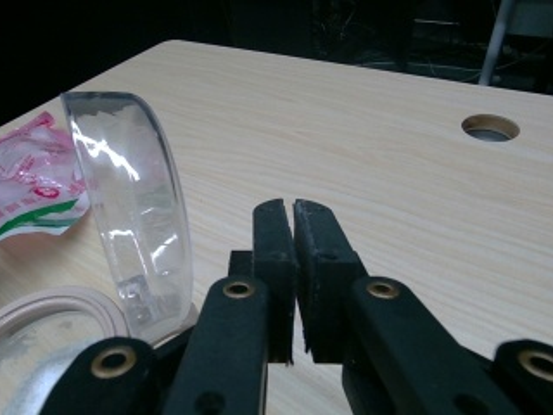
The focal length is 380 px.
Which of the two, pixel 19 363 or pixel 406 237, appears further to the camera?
pixel 406 237

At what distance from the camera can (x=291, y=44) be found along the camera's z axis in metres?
1.592

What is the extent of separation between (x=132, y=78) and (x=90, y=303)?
48.5 centimetres

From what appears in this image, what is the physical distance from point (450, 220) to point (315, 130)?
17.0 cm

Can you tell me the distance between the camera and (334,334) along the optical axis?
80mm

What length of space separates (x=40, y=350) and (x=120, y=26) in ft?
4.495

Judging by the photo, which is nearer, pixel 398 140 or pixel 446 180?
pixel 446 180

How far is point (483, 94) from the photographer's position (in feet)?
1.386

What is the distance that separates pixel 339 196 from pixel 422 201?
2.62 inches

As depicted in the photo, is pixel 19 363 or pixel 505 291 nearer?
pixel 19 363

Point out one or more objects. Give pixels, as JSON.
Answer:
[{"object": "lid", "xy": [132, 208]}]

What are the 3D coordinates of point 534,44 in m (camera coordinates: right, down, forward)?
(0.993, -0.630, 1.489)

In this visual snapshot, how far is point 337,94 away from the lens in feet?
1.493

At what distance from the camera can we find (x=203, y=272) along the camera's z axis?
279mm

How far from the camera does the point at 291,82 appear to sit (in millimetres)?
493

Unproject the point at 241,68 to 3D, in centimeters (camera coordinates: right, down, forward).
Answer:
(-5.2, -20.2, 54.1)

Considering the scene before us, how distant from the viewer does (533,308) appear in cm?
23.7

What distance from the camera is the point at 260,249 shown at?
81 millimetres
